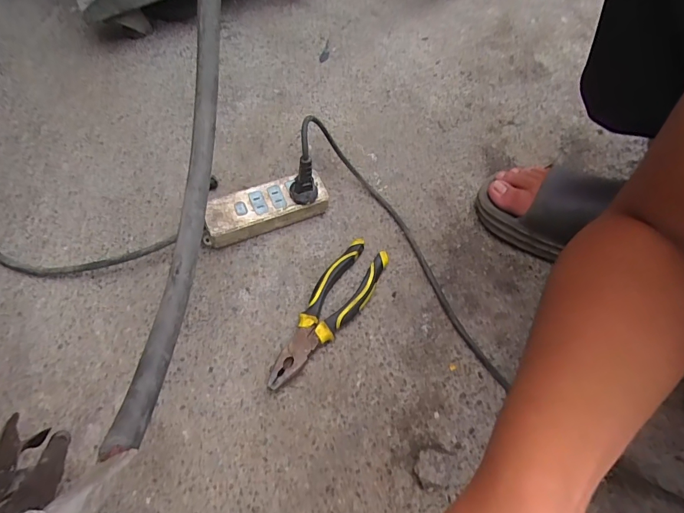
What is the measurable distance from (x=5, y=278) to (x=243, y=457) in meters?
0.364

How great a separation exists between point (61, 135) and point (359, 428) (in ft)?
1.951

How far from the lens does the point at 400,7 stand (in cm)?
74.5

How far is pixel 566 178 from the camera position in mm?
485

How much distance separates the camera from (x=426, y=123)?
24.10 inches

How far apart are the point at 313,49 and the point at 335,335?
0.517 meters

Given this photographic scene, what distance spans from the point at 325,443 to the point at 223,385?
0.120 metres

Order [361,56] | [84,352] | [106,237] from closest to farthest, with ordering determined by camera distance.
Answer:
[84,352]
[106,237]
[361,56]

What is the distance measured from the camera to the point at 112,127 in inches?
24.05

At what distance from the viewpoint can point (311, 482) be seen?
387 mm

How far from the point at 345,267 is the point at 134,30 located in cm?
59.8

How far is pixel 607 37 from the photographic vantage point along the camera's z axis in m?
0.376

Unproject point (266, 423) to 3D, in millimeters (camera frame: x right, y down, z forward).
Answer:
(-76, 167, 407)

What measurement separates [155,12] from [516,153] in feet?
2.139

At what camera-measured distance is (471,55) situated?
68.9 centimetres

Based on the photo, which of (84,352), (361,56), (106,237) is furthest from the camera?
(361,56)

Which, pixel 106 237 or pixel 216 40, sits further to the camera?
pixel 106 237

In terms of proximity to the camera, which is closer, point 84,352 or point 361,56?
point 84,352

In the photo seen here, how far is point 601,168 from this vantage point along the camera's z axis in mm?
589

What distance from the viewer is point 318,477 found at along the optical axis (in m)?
0.389

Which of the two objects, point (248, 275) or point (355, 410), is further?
point (248, 275)

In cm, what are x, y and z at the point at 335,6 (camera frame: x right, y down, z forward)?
(-1.2, -46.9, 77.0)

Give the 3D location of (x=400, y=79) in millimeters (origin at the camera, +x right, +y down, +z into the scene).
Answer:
(92, -280, 655)
